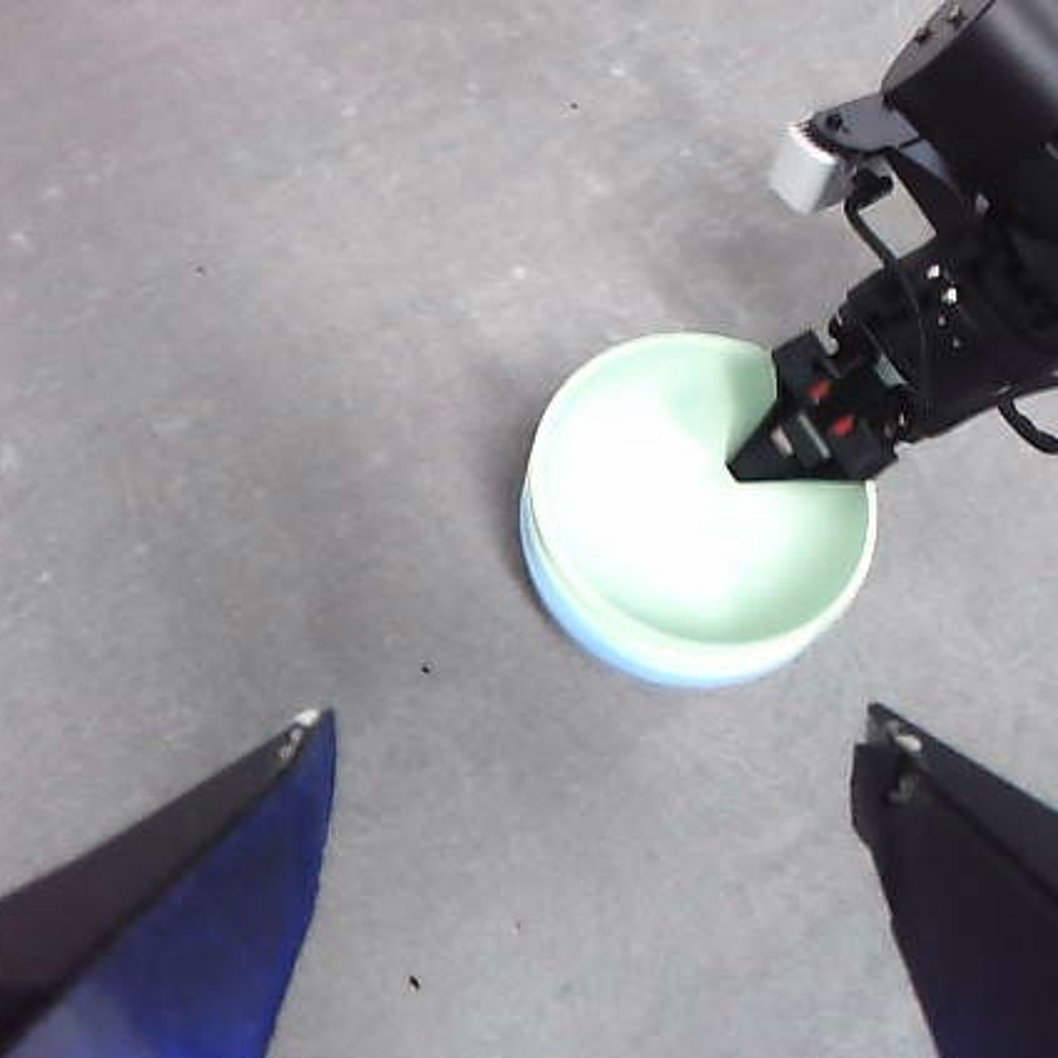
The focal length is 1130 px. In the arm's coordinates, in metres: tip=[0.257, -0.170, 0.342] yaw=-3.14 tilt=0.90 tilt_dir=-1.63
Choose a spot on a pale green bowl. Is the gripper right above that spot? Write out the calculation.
Pale green bowl: at (693, 578)
Spot straight below the gripper: (537, 1053)
Offset right in the image ≈ 0.059 m
Offset up in the image ≈ 0.172 m
Image right, in the arm's axes = (cos(yaw), sin(yaw)) = (cos(-3.14), sin(-3.14)) = (-1.000, -0.002)
Image up, in the arm's axes = (-sin(yaw), cos(yaw)) = (0.002, -1.000)
Move = offset right · image right + offset up · image up = 0.059 · (-1.000, -0.002) + 0.172 · (0.002, -1.000) = (-0.059, -0.172) m
Goal = tip + move = (0.257, -0.170) + (-0.059, -0.172) = (0.198, -0.342) m
Length of the move = √((-0.059)² + (-0.172)²) = 0.182 m
Lined up (within 0.02 m)? 0.182 ≥ 0.02, so no
